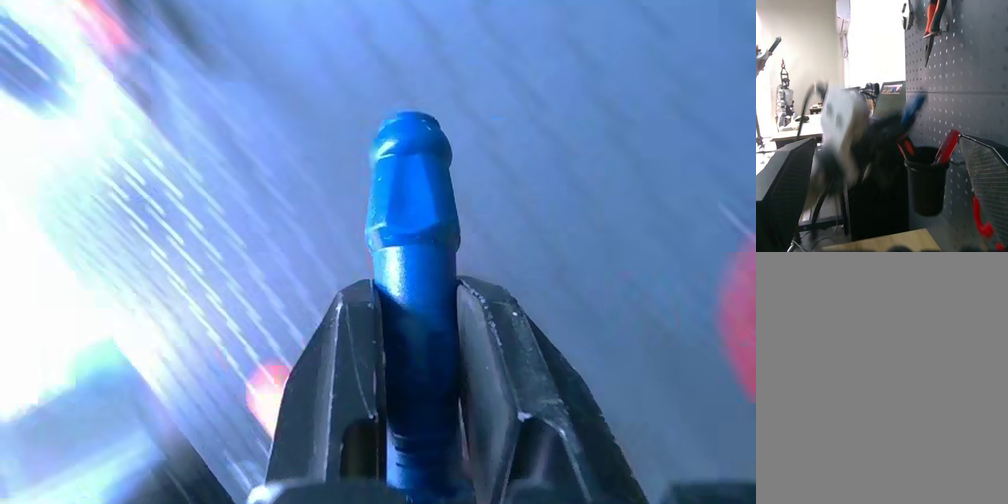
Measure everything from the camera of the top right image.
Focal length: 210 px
How much depth separates the spot at column 991, row 198 from the spot at column 842, row 126?
Answer:
I'd say 10.3 centimetres.
How much depth separates the spot at column 945, row 35 from the spot at column 909, row 67?
Answer:
I'd say 21.8 centimetres.
How much depth separates the spot at column 1002, row 102 from the spot at column 917, row 49?
Answer:
I'd say 25.4 centimetres.
